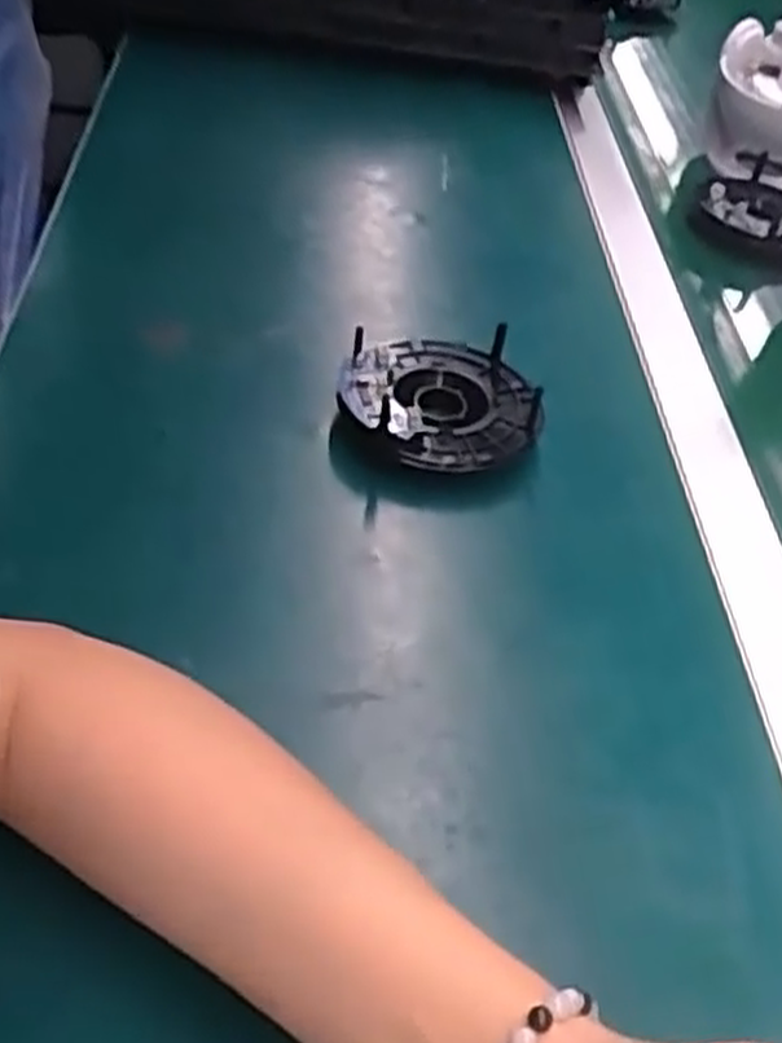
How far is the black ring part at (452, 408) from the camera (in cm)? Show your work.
Opposite edges: (336, 395), (543, 395)
Actual span ≈ 10.6 cm
Span in pixels = 543 − 336 = 207 px
Focal length ≈ 1030 px
Distance from the camera = focal length × actual span / span in pixels = 1030 × 10.6 / 207 = 52.7 cm
